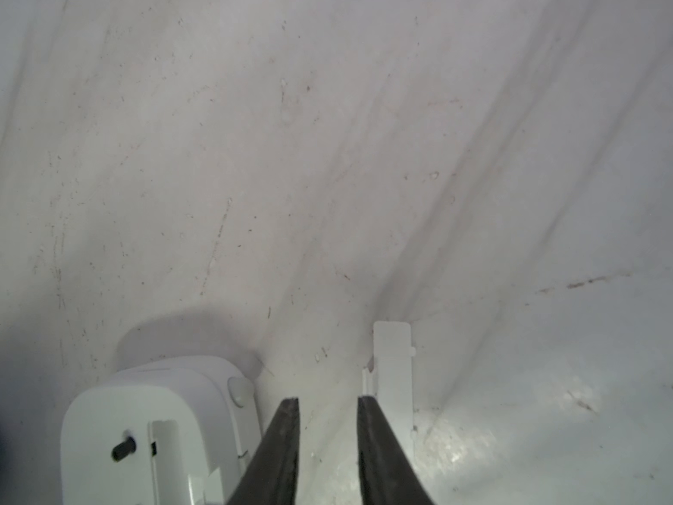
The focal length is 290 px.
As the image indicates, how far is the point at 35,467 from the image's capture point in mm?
195

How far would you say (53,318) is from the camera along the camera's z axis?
19.6 cm

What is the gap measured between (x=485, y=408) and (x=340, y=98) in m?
0.148

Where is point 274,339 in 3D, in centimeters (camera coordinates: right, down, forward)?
(-3.3, 4.2, 15.1)

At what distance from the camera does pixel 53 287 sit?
197mm

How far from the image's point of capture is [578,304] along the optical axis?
118 millimetres

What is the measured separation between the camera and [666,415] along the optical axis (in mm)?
110

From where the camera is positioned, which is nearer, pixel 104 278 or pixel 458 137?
pixel 458 137

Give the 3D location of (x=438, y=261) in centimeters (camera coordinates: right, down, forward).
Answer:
(4.5, 0.4, 13.2)

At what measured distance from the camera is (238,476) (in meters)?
0.128

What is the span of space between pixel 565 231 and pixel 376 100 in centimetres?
9.7

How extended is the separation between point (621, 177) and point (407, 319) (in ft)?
0.318

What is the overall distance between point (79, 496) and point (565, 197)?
0.247 m

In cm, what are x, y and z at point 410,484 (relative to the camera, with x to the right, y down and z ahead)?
(1.5, 4.5, 6.2)

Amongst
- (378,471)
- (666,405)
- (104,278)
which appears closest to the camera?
(378,471)

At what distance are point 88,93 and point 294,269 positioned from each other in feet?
0.638

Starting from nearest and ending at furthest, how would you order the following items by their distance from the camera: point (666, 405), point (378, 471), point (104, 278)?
point (378, 471)
point (666, 405)
point (104, 278)

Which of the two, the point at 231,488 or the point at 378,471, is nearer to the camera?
the point at 378,471

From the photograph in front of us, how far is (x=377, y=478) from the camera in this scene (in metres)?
0.064

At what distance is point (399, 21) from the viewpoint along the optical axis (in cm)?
14.0

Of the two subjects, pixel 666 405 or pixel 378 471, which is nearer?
pixel 378 471

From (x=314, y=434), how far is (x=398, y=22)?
192 millimetres

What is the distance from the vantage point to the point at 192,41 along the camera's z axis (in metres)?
0.172
